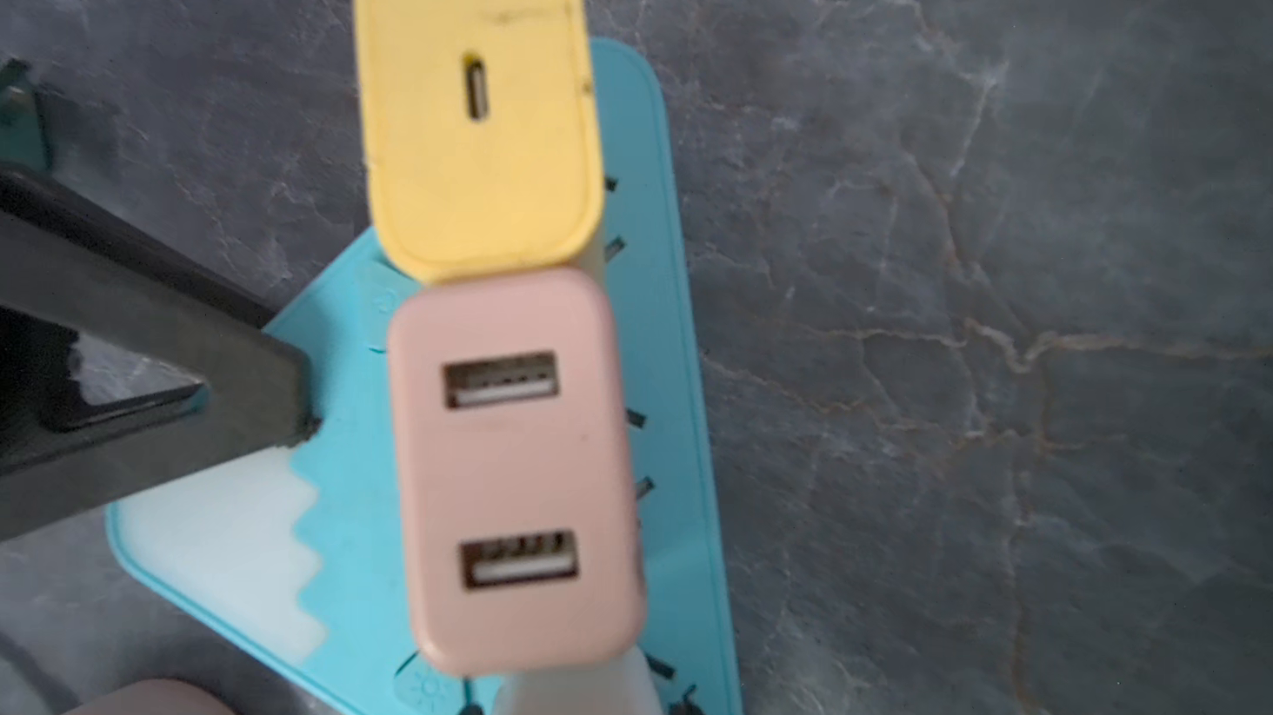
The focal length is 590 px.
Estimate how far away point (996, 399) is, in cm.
11.5
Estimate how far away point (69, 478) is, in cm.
9.4
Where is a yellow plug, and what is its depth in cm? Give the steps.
Location: (476, 89)
Endpoints: (360, 106), (592, 85)
Size in the image = √((592 − 360)² + (106 − 85)²) = 233 px
Physical size ≈ 2.7 cm
Distance = focal length × physical size ÷ size in the image = 590 × 2.7 ÷ 233 = 6.8 cm
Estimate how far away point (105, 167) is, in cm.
18.9
